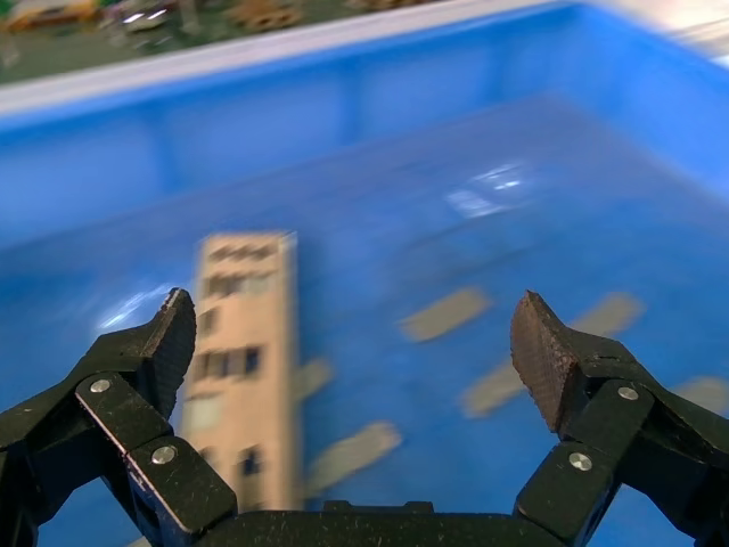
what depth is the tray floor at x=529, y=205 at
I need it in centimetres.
~32.3 centimetres.
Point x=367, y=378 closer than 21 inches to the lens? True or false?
True.
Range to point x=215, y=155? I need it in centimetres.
~31.0 centimetres.
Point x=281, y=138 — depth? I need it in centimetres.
~32.5 centimetres.
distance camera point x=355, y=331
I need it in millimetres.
~249 millimetres.
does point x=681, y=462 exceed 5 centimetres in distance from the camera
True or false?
True.
